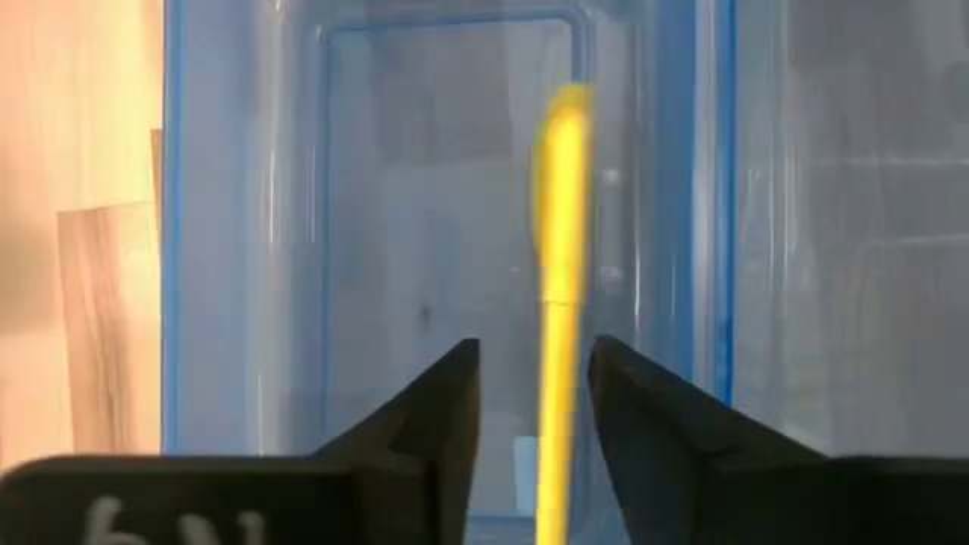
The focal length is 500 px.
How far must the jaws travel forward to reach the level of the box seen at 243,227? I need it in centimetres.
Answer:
7.0 centimetres
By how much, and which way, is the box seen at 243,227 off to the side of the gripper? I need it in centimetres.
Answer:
9.7 centimetres left
